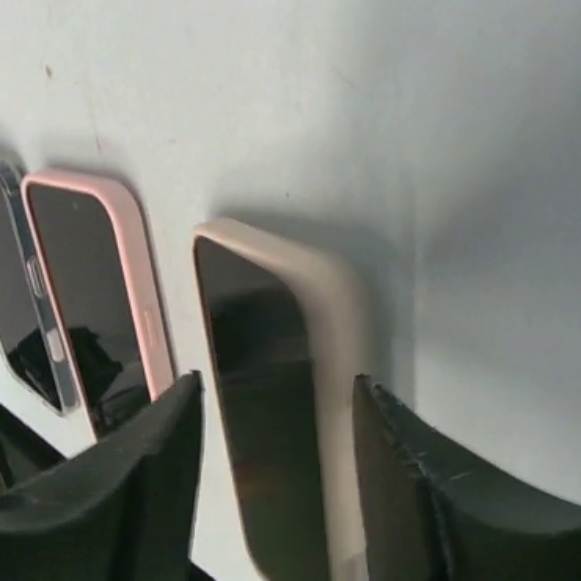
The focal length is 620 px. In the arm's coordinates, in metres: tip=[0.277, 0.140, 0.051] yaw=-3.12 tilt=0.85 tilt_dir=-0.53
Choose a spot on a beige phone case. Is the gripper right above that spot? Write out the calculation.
Beige phone case: at (319, 280)
Where the gripper would land: (325, 358)
Gap right in the image ≈ -0.003 m
Gap up in the image ≈ 0.021 m
Image right, in the arm's axes = (cos(yaw), sin(yaw)) = (cos(-3.12), sin(-3.12)) = (-1.000, -0.022)
Image up, in the arm's axes = (-sin(yaw), cos(yaw)) = (0.022, -1.000)
Move = gap right × image right + gap up × image up = -0.003 × (-1.000, -0.022) + 0.021 × (0.022, -1.000) = (0.003, -0.021) m
Goal = tip + move = (0.277, 0.140) + (0.003, -0.021) = (0.280, 0.119) m
Length of the move = √(0.003² + (-0.021)²) = 0.021 m
Lined up (within 0.02 m)? 0.021 ≥ 0.02, so no
